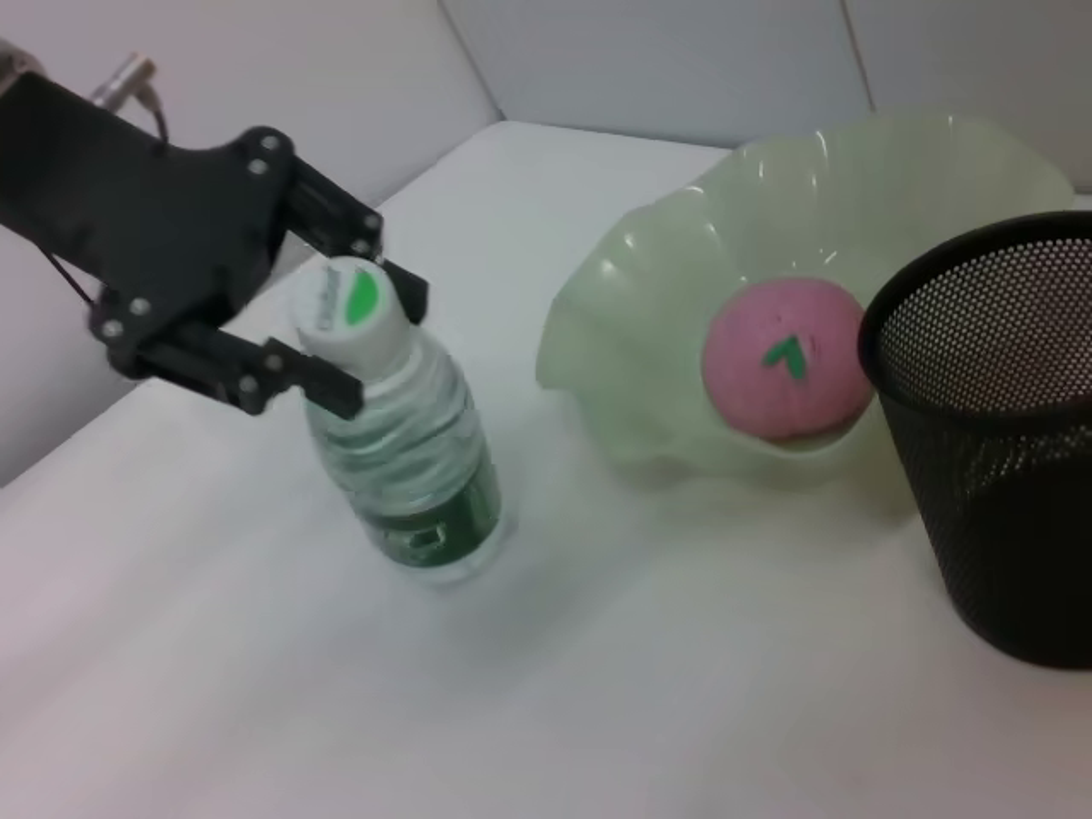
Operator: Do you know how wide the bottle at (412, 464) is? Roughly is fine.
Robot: 0.06 m
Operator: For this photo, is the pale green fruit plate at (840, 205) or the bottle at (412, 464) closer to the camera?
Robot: the bottle
